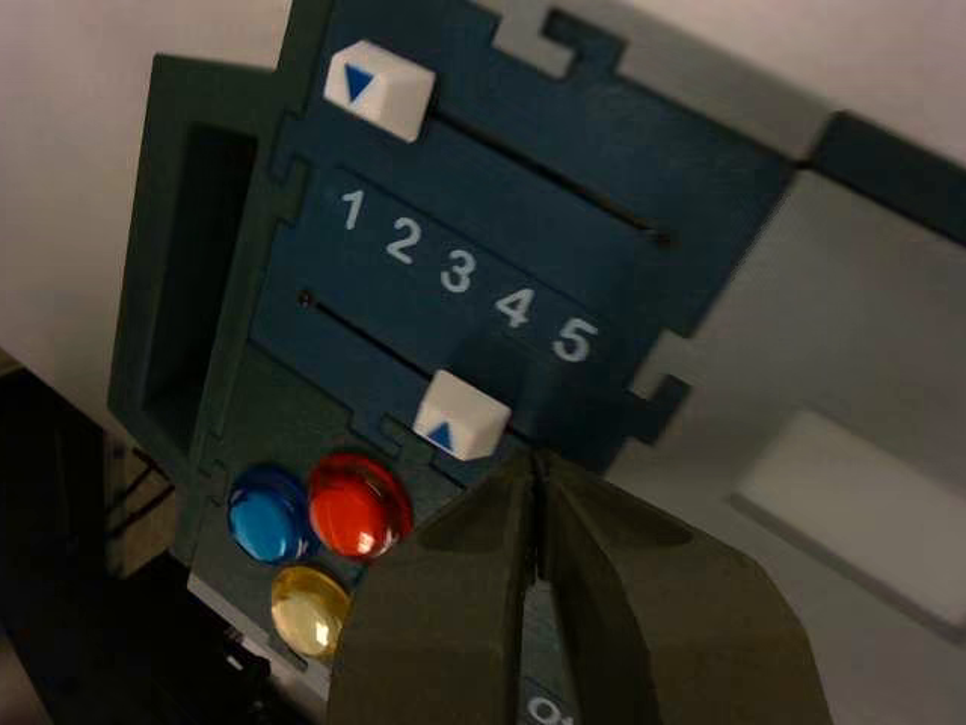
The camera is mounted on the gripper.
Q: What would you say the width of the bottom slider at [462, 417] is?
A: 2.0 cm
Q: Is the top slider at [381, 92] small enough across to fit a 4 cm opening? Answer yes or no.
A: yes
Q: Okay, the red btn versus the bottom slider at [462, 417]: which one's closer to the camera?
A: the bottom slider
